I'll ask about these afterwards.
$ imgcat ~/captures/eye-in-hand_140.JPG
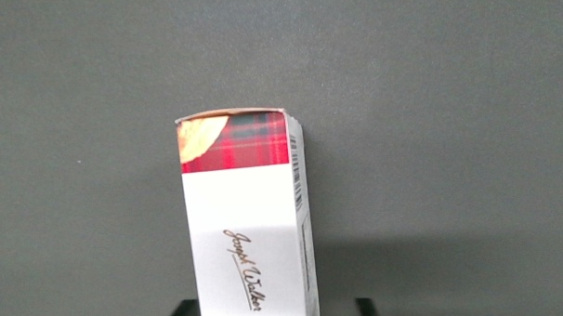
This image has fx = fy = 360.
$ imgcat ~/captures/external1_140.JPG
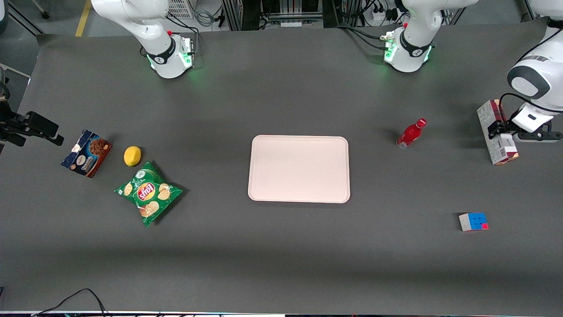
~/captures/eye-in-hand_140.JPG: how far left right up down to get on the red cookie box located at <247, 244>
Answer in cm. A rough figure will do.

1 centimetre to the left, 4 centimetres up

